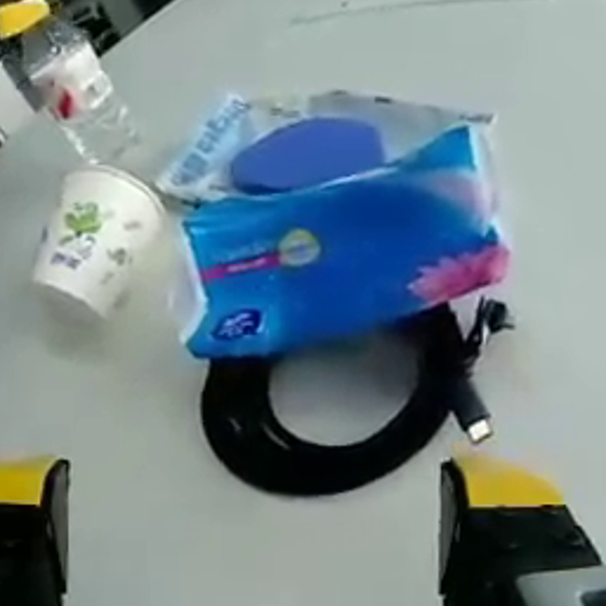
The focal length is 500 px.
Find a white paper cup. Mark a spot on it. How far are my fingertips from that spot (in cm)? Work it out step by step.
Where the fingertips would meet: pixel (285, 450), depth ~ 12.8 cm
White paper cup: pixel (107, 222), depth ~ 27.4 cm
Ahead = object depth - fingertip depth = 27.4 - 12.8 = 14.6 cm
Right of the fingertips ~ -8.9 cm
Down from the fingertips ~ -6.9 cm
Total distance = sqrt(ahead**2 + right**2 + down**2) = sqrt(14.6**2 + (-8.9)**2 + (-6.9)**2) = 18.4 cm
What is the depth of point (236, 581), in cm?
15.1
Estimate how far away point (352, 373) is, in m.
0.20
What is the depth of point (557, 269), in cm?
18.5
